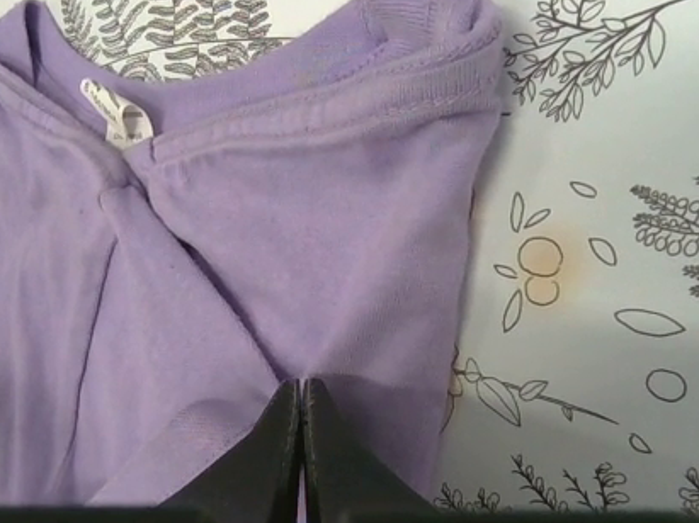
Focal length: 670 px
Input: How far away from the viewer does the spot at pixel (9,192) sit, in centimetres? Tell me briefly.
Output: Depth: 25.4 centimeters.
Input: Determine whether the spot at pixel (306,121) is positioned farther from the camera than the spot at pixel (694,118).
Output: yep
Input: What distance is there between the spot at pixel (643,328) and the spot at pixel (470,425), in centimetres? Tell me briefly.
Output: roughly 4.0 centimeters
Input: how far the spot at pixel (694,118) from the spot at pixel (306,121)
(Unit: centimetres) Tell me briefly.
Output: Roughly 7.5 centimeters in a straight line.
Input: How far does the camera sit from the spot at pixel (470,425), in centimetres? Tell me briefly.
Output: 14.1 centimeters or so.
